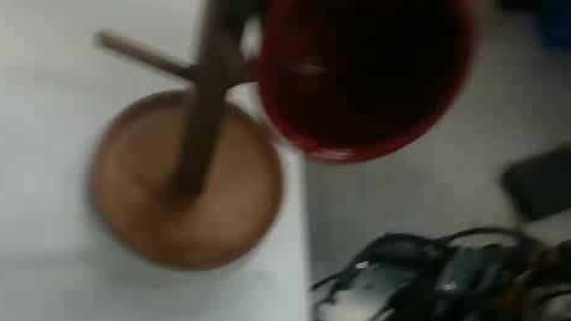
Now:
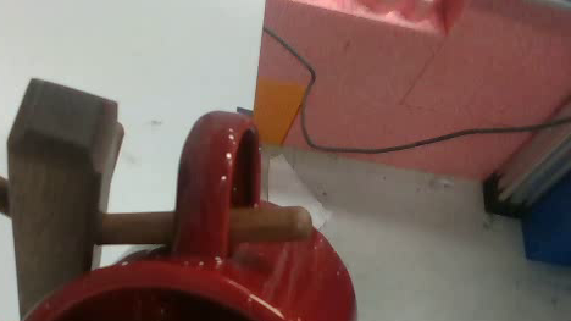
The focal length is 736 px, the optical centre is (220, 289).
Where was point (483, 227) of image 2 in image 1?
[498, 25]
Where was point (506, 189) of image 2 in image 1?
out of view
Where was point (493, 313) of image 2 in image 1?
[516, 103]
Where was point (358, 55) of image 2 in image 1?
out of view
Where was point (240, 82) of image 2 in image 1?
out of view
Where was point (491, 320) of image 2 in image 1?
[515, 110]
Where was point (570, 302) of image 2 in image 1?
out of view
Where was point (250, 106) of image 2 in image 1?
out of view
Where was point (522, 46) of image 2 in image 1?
out of view
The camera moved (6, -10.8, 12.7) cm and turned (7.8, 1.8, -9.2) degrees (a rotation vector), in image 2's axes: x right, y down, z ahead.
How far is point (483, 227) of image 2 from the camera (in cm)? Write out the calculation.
Same point in image 1: (498, 25)
Lens distortion: small
With the camera's turn undone = (498, 25) rotated by (-7.8, -1.8, 9.2) degrees = (492, 179)
Parallax in y = 179 - 227 = -48 px
Pixels from centre = 179 - 289 = -110 px
Depth = (focal length * move down - pixels from centre * move ahead) / parallax = (736 * (-10.8) - (-110) * 12.7) / (-48) = (-7948.8 - (-1397)) / (-48) = -6551.8 / (-48) = 136.5 cm
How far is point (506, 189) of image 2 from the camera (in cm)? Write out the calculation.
Same point in image 1: out of view, so can't triangulate
Depth ~ 136.0 cm
